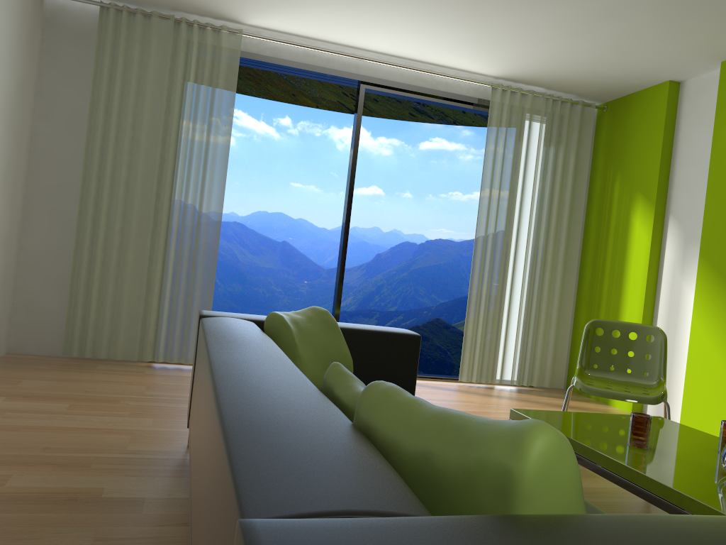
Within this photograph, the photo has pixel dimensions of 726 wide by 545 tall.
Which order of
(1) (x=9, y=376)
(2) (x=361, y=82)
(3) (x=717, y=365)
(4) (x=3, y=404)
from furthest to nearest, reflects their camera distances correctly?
(2) (x=361, y=82) → (3) (x=717, y=365) → (1) (x=9, y=376) → (4) (x=3, y=404)

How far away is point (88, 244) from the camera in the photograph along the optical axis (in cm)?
455

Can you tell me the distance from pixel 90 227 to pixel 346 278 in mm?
7176

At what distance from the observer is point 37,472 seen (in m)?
2.35

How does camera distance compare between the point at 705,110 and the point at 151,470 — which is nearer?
the point at 151,470

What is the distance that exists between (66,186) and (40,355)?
1252 mm

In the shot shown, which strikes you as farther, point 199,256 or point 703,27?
point 199,256

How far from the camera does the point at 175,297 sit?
4.74 m

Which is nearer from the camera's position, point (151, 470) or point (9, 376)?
point (151, 470)

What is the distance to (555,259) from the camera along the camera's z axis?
5617 mm

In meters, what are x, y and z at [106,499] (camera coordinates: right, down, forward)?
(-0.89, 0.78, 2.17)

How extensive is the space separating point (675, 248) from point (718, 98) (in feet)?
3.68

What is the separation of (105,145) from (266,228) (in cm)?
659

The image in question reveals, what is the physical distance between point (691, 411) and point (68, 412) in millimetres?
3977

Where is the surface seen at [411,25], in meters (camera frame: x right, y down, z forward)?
(0.34, -1.74, 4.44)

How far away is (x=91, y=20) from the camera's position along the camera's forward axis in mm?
4625

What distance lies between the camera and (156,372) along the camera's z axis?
4.47 m

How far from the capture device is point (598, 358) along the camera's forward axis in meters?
3.69

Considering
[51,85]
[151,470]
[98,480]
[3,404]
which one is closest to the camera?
[98,480]

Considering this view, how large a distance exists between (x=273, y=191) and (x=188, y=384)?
7348 mm

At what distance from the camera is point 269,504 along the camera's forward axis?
2.32ft

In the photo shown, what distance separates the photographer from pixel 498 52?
4754 millimetres

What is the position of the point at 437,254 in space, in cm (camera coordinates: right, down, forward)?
(135, -33, 1146)
